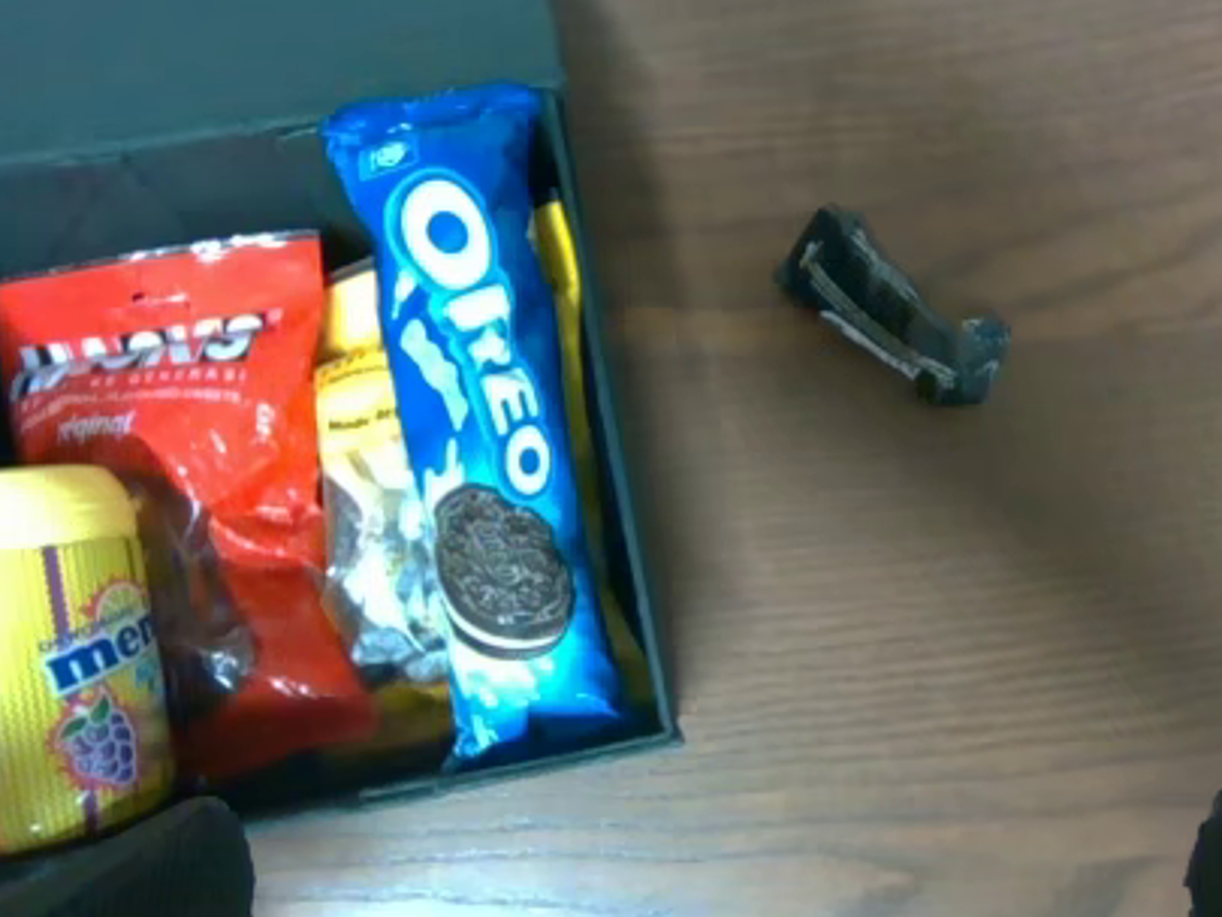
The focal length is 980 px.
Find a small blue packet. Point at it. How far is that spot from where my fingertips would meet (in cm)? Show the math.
Where the fingertips would meet: at (709, 867), depth ~ 9.5 cm
Small blue packet: at (429, 152), depth ~ 25.2 cm
Ahead = object depth - fingertip depth = 25.2 - 9.5 = 15.7 cm
Right of the fingertips ~ -7.3 cm
Down from the fingertips ~ -12.7 cm
Total distance = sqrt(ahead**2 + right**2 + down**2) = sqrt(15.7**2 + (-7.3)**2 + (-12.7)**2) = 21.5 cm
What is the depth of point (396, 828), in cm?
30.9
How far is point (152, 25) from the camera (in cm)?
28.7
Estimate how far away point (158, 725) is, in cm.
25.5
